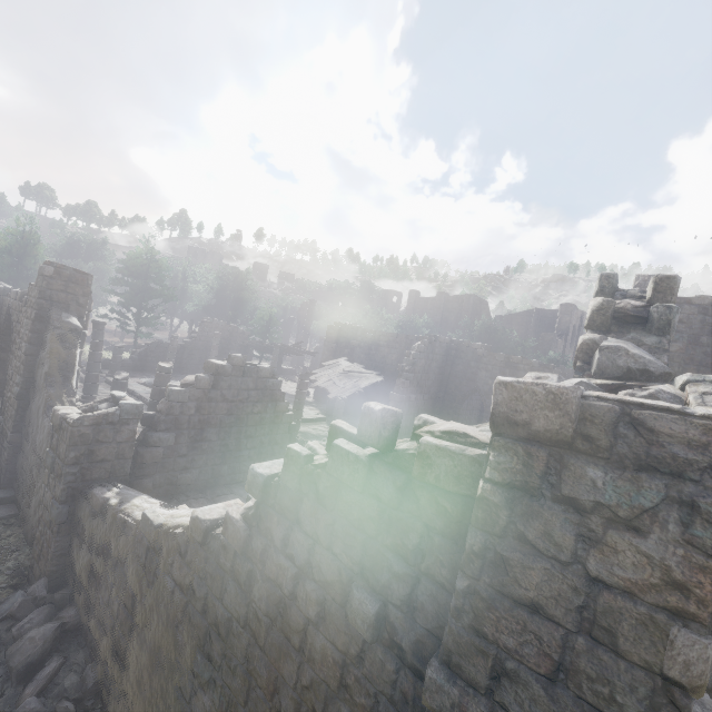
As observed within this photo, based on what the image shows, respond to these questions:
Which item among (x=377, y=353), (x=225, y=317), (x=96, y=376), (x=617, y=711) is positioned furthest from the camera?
(x=225, y=317)

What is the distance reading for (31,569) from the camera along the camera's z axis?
852 centimetres

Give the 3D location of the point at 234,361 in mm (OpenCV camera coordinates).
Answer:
(-3756, 154, 10977)

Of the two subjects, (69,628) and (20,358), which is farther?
(20,358)

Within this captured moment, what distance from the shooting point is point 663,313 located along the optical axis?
3.58 m

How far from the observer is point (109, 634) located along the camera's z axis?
639cm

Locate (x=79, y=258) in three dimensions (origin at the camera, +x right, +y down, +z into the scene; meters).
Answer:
(-39.97, -14.07, 51.47)

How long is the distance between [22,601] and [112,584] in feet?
8.35

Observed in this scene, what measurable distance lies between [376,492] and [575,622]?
1.77 meters

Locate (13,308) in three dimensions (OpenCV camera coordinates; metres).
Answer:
(-13.35, -1.84, 13.89)

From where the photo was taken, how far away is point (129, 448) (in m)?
8.70

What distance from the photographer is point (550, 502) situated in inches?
91.2

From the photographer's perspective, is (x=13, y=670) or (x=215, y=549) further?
(x=13, y=670)

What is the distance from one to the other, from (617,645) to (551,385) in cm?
152

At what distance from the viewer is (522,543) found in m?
2.39

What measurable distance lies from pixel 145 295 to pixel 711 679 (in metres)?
40.4

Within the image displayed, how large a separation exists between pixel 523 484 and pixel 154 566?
6345 millimetres

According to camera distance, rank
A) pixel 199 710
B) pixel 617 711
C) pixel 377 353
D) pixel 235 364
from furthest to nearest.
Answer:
pixel 377 353 > pixel 235 364 > pixel 199 710 > pixel 617 711

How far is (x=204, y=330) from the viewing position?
101 feet

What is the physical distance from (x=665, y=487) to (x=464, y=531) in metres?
1.45

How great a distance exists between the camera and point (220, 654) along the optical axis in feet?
15.6

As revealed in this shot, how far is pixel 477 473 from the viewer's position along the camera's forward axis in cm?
283

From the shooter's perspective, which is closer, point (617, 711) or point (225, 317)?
point (617, 711)
